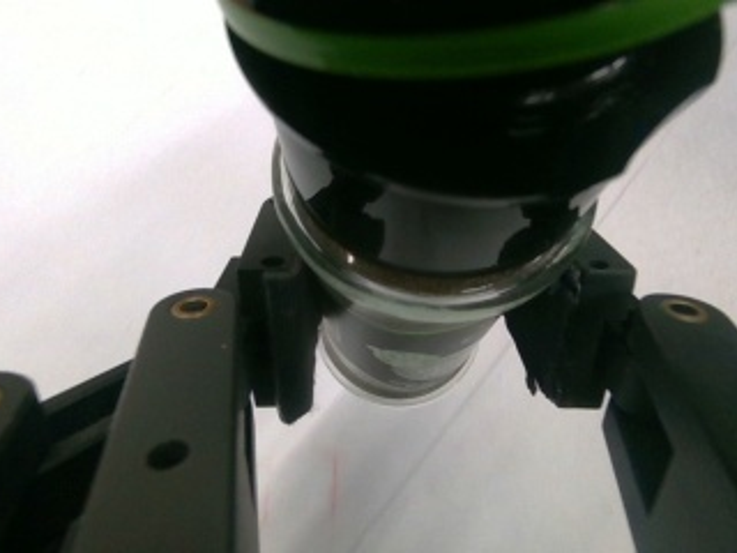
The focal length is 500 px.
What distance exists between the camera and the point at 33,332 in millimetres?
183

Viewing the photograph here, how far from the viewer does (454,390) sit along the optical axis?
7.47 inches

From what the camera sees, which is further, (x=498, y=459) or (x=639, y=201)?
(x=639, y=201)

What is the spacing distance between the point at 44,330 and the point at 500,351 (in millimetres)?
172

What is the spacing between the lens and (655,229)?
0.770ft

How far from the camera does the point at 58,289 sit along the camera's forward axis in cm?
19.1

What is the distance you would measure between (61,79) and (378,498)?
23.3 centimetres

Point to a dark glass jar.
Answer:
(431,231)

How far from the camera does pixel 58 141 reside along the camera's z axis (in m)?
0.220

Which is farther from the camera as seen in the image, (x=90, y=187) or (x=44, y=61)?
(x=44, y=61)

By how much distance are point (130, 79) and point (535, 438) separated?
0.241 metres

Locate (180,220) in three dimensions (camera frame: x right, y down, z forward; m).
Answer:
(-0.078, -0.023, 0.210)

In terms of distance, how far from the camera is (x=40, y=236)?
20.0 cm

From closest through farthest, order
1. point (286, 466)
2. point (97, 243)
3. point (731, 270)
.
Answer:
point (286, 466), point (97, 243), point (731, 270)

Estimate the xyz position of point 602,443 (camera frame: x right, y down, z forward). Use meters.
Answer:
(0.089, 0.063, 0.187)

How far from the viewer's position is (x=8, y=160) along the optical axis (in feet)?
0.699

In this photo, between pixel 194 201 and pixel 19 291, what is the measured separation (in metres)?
0.073

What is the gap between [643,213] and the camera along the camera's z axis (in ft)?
0.782
